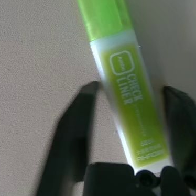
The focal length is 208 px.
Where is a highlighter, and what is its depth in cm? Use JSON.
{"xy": [120, 69], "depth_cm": 10.6}
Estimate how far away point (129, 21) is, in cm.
10.6
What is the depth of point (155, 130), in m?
0.106
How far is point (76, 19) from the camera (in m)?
0.118
